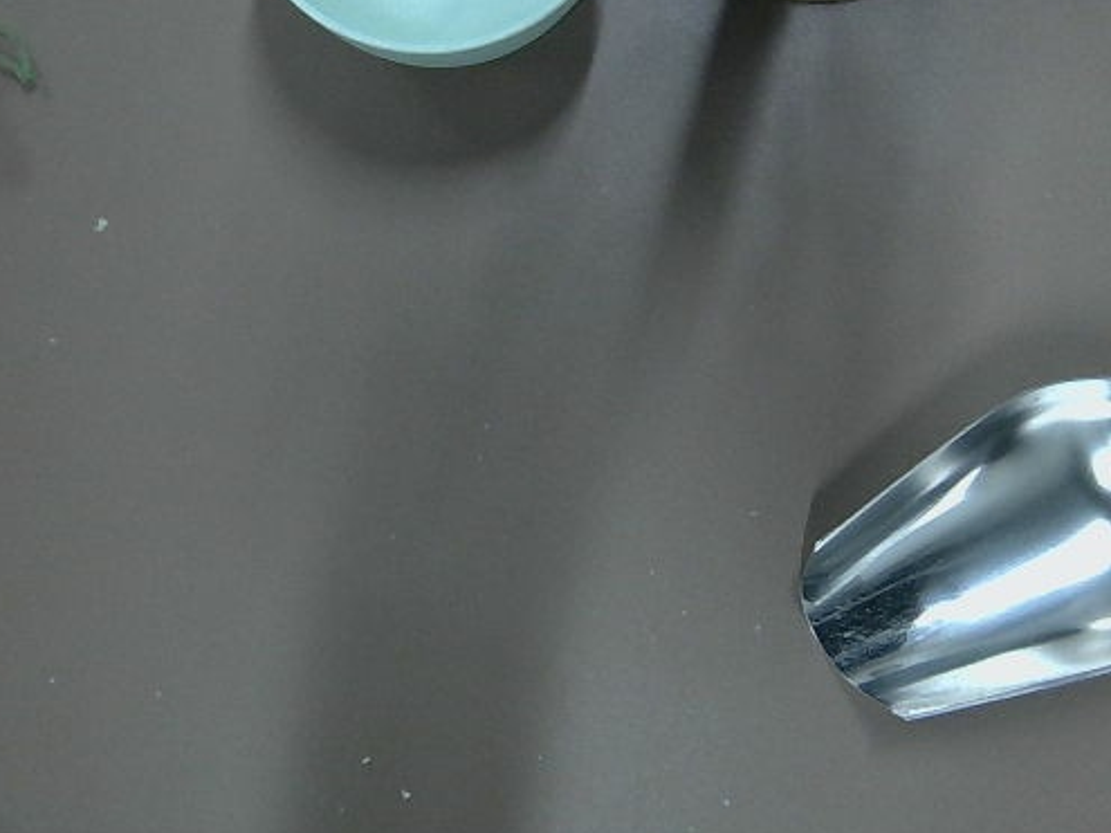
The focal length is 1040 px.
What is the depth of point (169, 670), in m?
0.391
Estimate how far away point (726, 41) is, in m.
0.402
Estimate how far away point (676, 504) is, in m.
0.389
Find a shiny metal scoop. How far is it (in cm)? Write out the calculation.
Pixel: (1071, 539)
Opposite edges: (1021, 395), (1091, 674)
Span in pixels = √((1091 − 1021)² + (674 − 395)²) = 288 px
Physical span ≈ 10.0 cm
Depth = focal length × physical span ÷ span in pixels = 1040 × 10.0 ÷ 288 = 36.1 cm
